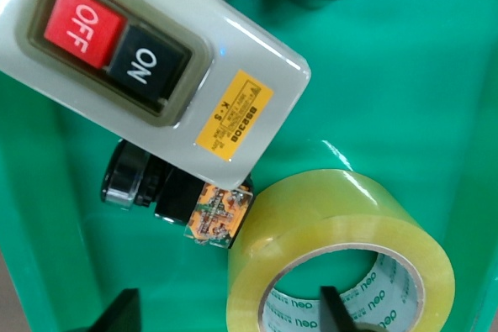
From what the wrist cam shows, up or down to be dead-on the green tray at pixel (x=417, y=77)? up
my fingertips and the tape at pixel (x=341, y=271), less than 40mm apart? No
Where does the green tray at pixel (x=417, y=77) sit laterally compared with the fingertips, in millimeters? Leave out the unit. Count left as positive. -92
